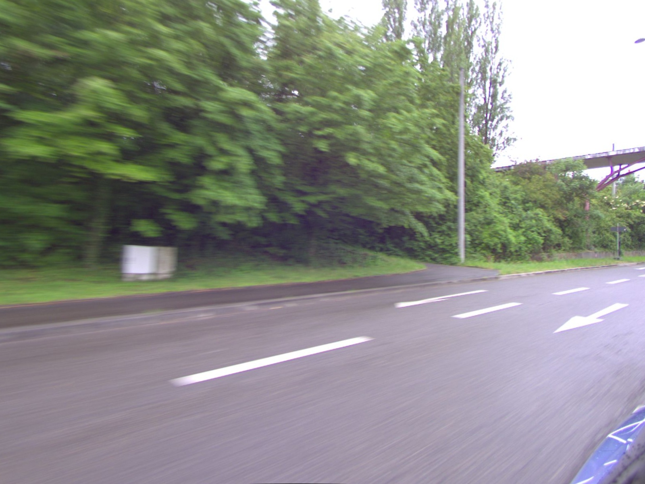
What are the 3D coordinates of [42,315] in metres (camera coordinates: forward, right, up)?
(6.88, -4.98, -1.26)

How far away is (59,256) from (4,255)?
1294 millimetres

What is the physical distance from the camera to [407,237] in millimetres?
25197

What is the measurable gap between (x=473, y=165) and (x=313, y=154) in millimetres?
16194

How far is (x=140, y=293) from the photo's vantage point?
30.7 feet

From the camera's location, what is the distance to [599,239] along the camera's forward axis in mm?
34696

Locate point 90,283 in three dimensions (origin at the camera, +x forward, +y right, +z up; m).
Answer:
(10.14, -6.08, -1.05)

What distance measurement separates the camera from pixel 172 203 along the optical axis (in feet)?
36.6

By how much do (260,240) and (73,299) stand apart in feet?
28.4

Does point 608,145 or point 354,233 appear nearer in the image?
point 354,233

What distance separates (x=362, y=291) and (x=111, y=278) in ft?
23.2

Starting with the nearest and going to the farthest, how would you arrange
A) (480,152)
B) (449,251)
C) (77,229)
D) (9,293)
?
(9,293) < (77,229) < (449,251) < (480,152)

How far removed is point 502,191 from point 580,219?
6760 mm

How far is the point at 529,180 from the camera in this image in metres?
28.4

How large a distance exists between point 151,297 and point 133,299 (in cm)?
44

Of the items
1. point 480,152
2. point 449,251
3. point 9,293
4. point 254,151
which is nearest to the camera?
point 9,293

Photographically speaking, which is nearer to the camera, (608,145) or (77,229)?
(77,229)

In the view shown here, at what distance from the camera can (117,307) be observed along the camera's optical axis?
7.66 m

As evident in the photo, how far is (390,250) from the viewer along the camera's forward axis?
25421 millimetres

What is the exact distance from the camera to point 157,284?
419 inches

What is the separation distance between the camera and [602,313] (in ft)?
28.6

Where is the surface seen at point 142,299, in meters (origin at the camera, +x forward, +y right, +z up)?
(8.65, -3.99, -1.24)

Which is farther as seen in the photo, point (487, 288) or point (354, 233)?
point (354, 233)
